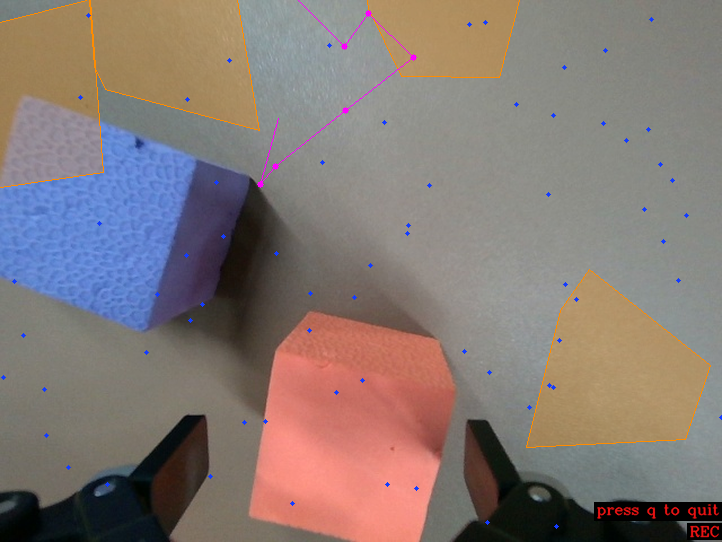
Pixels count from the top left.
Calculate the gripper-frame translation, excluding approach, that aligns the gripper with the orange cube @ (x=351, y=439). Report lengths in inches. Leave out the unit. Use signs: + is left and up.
[-0.2, 0.4]
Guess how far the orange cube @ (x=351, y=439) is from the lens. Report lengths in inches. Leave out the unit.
5.6
